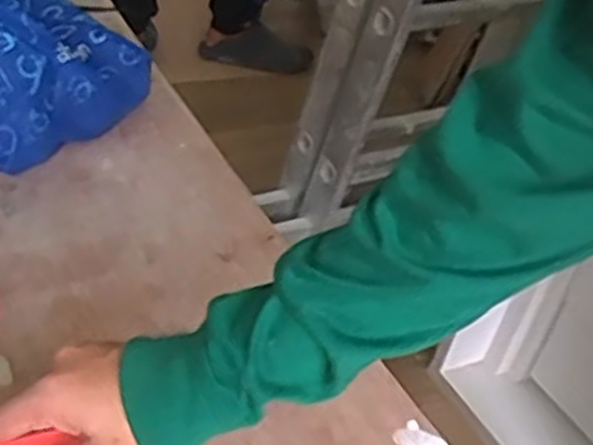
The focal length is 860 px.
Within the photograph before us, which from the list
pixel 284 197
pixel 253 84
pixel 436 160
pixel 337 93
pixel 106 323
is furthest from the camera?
pixel 253 84

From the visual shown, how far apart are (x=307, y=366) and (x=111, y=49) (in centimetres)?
48.3

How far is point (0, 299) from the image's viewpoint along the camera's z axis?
0.628 meters

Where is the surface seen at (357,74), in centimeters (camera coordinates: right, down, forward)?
(8.3, -20.6, 121.7)

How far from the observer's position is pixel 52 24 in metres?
0.816

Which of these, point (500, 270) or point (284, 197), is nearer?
point (500, 270)

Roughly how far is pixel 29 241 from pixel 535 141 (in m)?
0.447

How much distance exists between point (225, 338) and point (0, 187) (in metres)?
0.381

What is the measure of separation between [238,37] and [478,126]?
166.9 cm

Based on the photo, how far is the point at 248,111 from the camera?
1872mm

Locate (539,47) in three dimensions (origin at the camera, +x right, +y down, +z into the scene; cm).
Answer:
(9.3, -6.8, 34.9)

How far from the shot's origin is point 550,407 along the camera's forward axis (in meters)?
1.234

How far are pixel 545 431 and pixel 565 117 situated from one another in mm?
956

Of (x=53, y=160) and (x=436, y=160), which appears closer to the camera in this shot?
(x=436, y=160)

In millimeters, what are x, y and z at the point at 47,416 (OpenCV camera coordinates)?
(-126, 99, 428)

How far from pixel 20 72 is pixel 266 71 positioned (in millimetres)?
1332

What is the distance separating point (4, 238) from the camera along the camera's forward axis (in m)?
0.677

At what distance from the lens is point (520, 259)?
0.387m

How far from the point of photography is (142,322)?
636mm

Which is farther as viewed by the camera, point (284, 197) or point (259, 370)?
point (284, 197)

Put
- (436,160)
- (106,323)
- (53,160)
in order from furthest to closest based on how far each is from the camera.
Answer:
1. (53,160)
2. (106,323)
3. (436,160)

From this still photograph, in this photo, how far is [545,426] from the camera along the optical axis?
4.023 feet

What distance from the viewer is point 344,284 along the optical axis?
398mm
